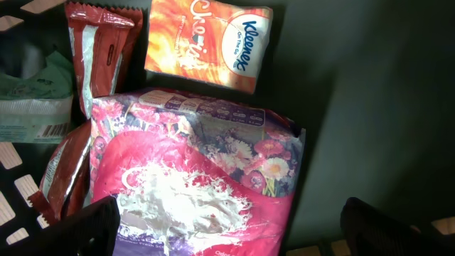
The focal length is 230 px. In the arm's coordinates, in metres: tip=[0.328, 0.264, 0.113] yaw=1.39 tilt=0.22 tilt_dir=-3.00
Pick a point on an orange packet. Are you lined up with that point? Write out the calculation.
Orange packet: pixel (209, 34)
Going straight down, the gripper lands at: (232, 173)
Offset right in the picture ≈ -0.017 m
Offset up in the picture ≈ 0.076 m
Picture right, in the arm's axes = (cos(yaw), sin(yaw)) = (cos(1.39), sin(1.39)) = (0.180, 0.984)
Picture up, in the arm's axes = (-sin(yaw), cos(yaw)) = (-0.984, 0.180)
Move = offset right × picture right + offset up × picture up = -0.017 × (0.180, 0.984) + 0.076 × (-0.984, 0.180) = (-0.078, -0.003) m
New position = tip + move = (0.328, 0.264) + (-0.078, -0.003) = (0.250, 0.261) m
Distance to move = √((-0.078)² + (-0.003)²) = 0.078 m
Lined up (within 0.02 m)? 0.078 ≥ 0.02, so no
